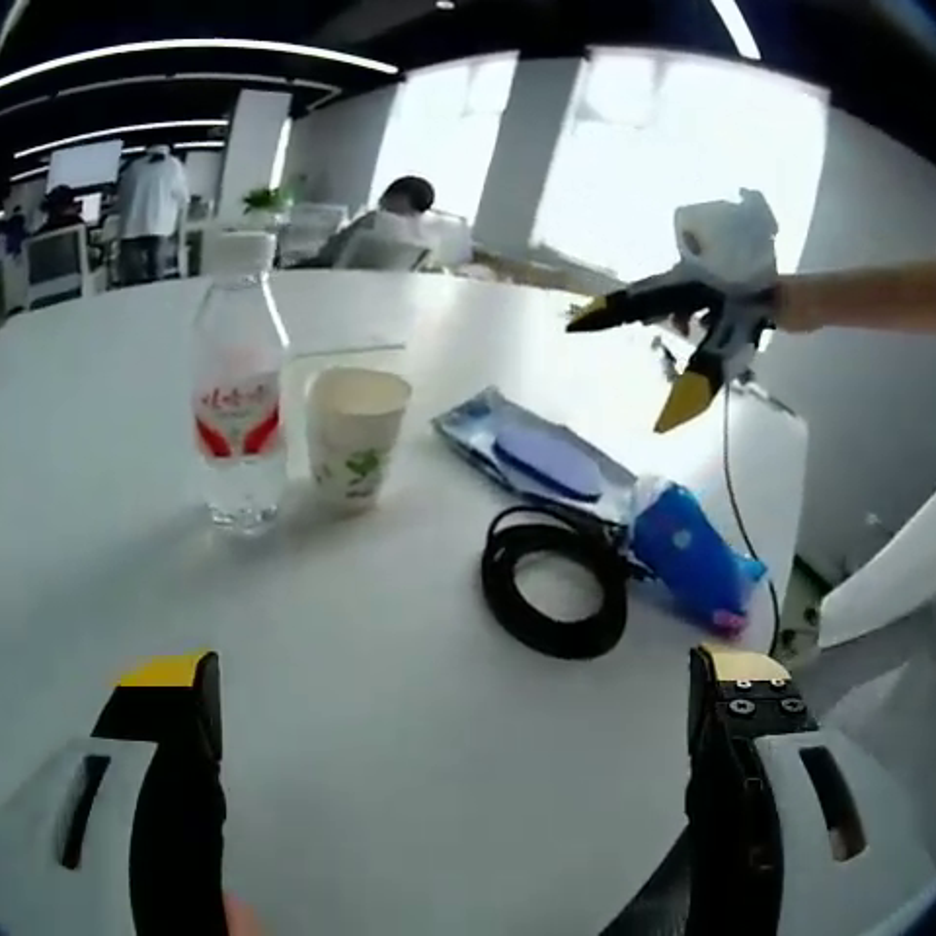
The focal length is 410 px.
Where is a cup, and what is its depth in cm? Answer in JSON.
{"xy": [351, 398], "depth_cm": 28.4}
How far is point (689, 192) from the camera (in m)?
1.651
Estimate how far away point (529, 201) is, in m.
2.388
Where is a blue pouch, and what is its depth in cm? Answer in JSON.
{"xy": [710, 580], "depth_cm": 25.2}
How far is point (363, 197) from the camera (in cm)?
380.5
